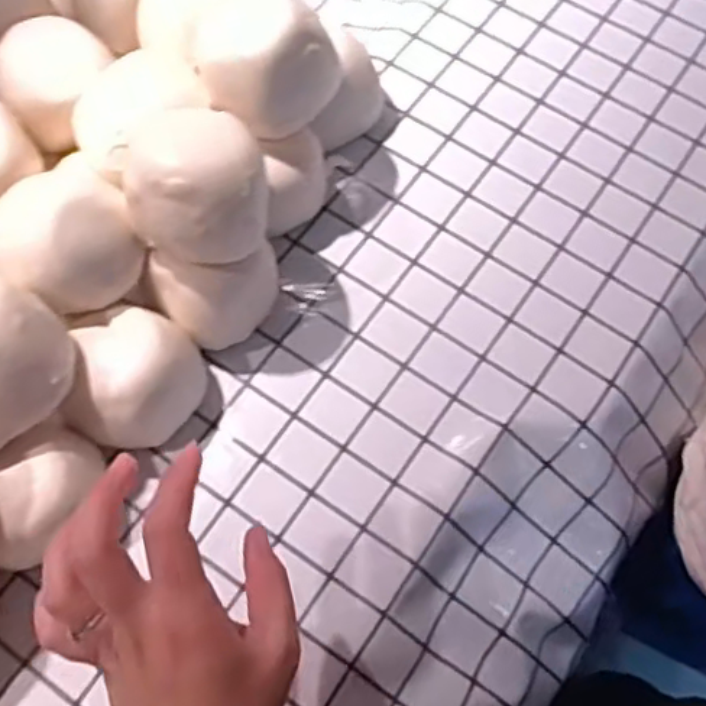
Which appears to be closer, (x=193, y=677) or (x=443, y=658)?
(x=193, y=677)

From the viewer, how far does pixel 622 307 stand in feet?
1.946

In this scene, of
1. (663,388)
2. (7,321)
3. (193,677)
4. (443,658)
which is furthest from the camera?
(663,388)

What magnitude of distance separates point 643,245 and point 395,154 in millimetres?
199

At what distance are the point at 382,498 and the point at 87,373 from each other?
199 mm

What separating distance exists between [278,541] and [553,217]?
30.4 centimetres

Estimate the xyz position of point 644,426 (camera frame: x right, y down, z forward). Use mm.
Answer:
(205, 51, 593)

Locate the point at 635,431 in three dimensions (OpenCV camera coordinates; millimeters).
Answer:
(198, 55, 590)

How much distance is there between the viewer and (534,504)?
574mm

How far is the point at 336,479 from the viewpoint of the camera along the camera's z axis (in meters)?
0.559

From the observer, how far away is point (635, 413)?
58.4 centimetres

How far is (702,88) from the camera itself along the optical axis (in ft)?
2.183

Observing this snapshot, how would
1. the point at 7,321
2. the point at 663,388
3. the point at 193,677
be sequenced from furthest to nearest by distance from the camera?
the point at 663,388, the point at 7,321, the point at 193,677

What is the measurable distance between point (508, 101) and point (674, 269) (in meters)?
0.188

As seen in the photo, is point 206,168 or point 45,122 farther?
point 45,122

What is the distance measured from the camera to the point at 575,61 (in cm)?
68.1

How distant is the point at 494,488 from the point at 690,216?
0.836 ft

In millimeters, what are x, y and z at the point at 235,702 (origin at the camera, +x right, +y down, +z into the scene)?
(-50, 149, 373)

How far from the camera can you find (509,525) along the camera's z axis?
570mm

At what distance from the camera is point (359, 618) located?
20.76 inches

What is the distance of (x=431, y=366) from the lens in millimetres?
583

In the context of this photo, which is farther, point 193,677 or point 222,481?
point 222,481
